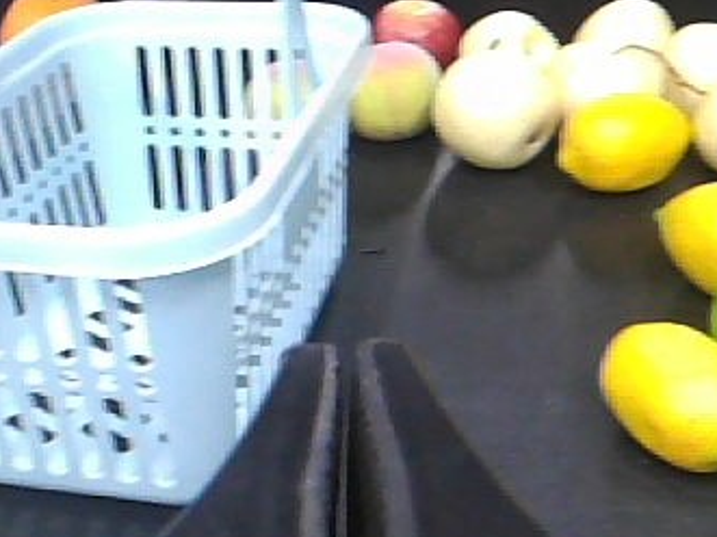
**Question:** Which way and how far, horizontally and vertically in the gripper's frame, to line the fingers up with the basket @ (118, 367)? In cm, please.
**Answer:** In the gripper frame, pointing the fingers straight at the basket @ (118, 367) calls for a shift of 8.4 cm to the left and 16.3 cm down.

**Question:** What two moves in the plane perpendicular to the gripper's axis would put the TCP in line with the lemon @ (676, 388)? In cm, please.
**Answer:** The alignment correction needed for the lemon @ (676, 388) in the tool frame is 15.1 cm to the right and 19.0 cm down.

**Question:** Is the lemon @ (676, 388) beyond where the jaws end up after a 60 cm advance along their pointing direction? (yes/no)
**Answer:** No

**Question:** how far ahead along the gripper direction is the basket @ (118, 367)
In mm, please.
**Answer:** I'd say 273 mm.

